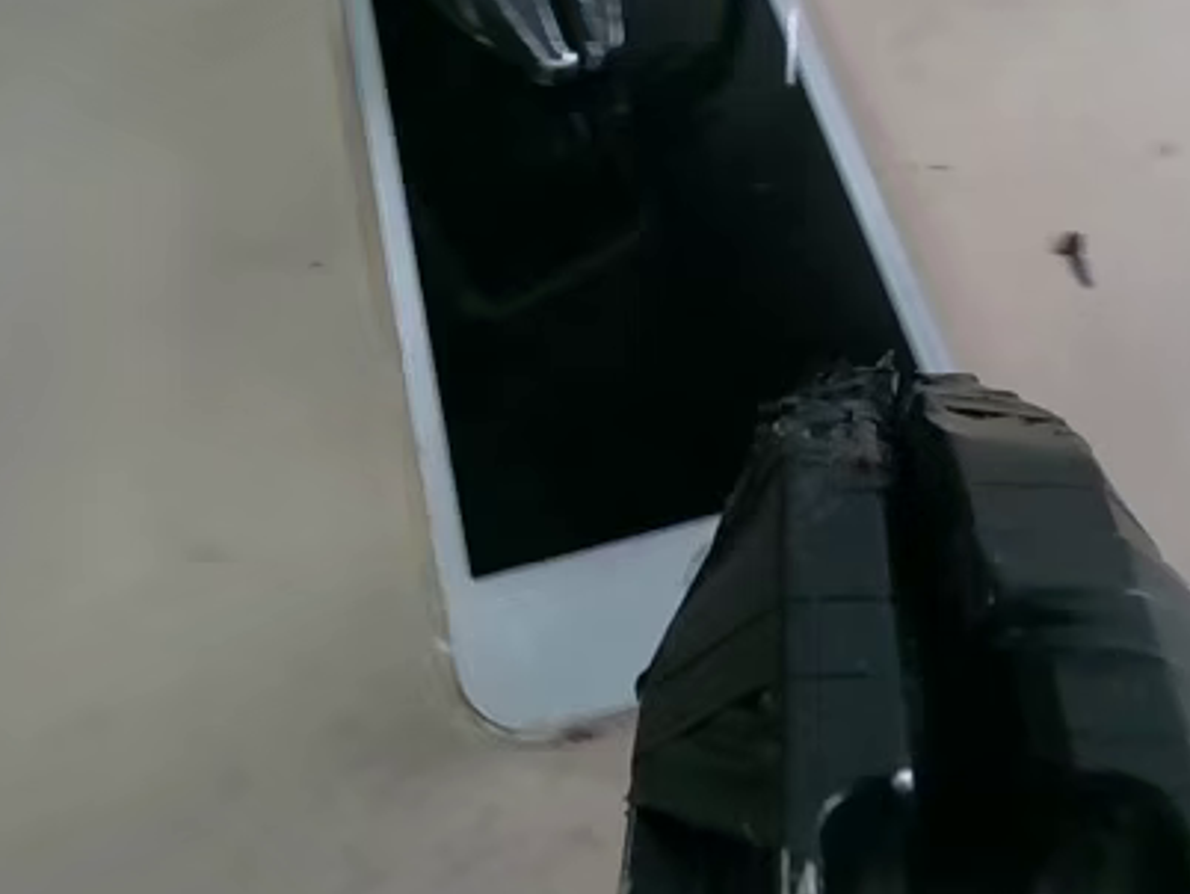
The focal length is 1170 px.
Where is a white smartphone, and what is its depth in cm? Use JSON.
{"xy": [640, 235], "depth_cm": 13.9}
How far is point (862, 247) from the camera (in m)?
0.143
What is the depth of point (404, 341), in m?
0.132
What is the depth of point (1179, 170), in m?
0.145
